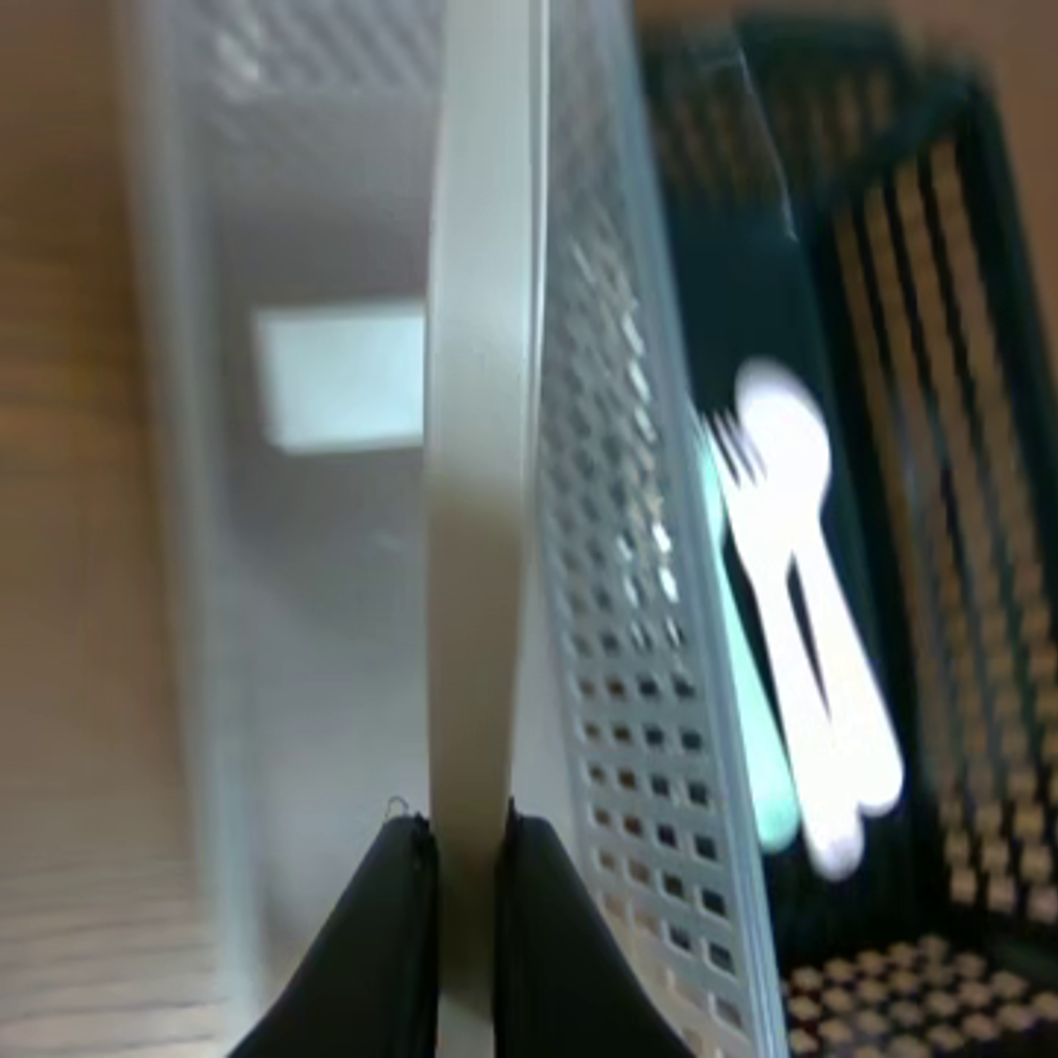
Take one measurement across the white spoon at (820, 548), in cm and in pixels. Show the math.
True span ~ 16.1 cm
Opposite edges: (763, 362), (898, 800)
Span in the image = sqrt((898 - 763)**2 + (800 - 362)**2) = 458 px
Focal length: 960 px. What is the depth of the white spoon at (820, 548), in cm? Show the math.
Distance = focal length * true span / span in the image = 960 * 16.1 / 458 = 33.7 cm
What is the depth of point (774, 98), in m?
0.311
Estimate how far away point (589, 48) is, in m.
0.252
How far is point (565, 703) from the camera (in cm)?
30.5
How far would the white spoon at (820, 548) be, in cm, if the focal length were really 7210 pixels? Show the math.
Distance = focal length * true span / span in the image = 7210 * 16.1 / 458 = 253.5 cm
